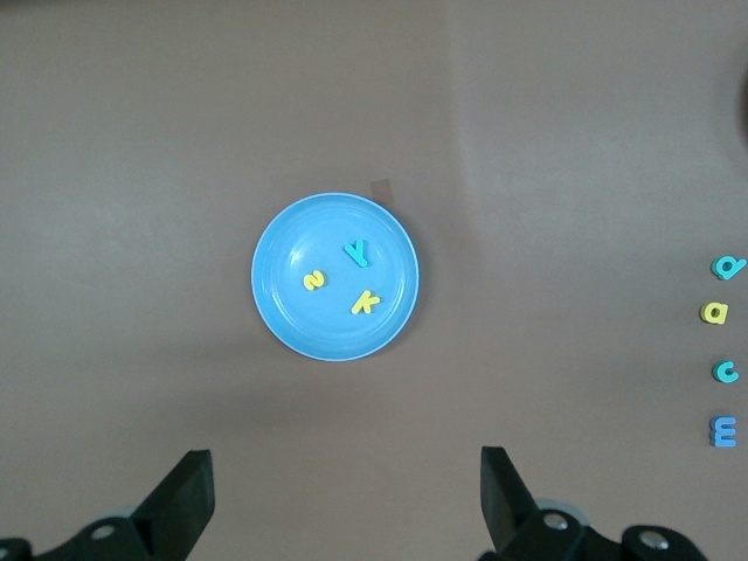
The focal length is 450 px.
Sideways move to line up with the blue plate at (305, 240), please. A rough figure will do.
3 inches to the left
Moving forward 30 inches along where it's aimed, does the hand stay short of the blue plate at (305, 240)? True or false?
false
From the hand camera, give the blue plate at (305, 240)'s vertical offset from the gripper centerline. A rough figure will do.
3 inches up
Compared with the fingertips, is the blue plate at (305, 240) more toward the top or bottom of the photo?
top
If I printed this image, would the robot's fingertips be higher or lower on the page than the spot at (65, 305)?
lower
